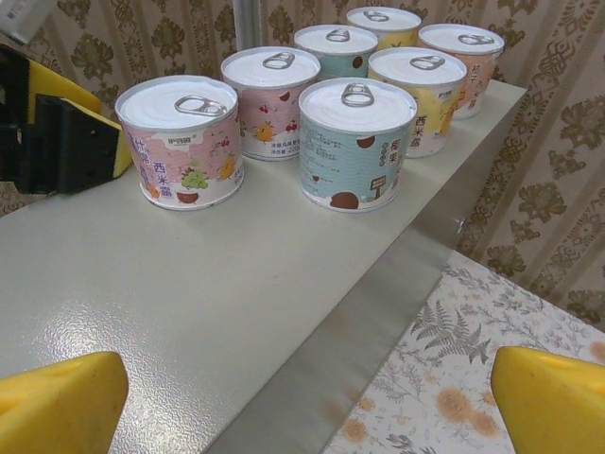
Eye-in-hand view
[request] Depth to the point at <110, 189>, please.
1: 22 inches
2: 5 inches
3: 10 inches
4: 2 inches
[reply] 3
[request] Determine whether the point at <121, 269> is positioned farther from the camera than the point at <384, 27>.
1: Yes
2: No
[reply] 2
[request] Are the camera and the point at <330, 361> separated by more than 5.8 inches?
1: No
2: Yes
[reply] 2
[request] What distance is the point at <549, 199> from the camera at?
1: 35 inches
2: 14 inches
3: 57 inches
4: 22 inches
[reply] 4
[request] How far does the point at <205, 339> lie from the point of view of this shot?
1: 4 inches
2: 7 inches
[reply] 2
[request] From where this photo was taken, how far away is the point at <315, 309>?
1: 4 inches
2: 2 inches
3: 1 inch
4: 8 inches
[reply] 4
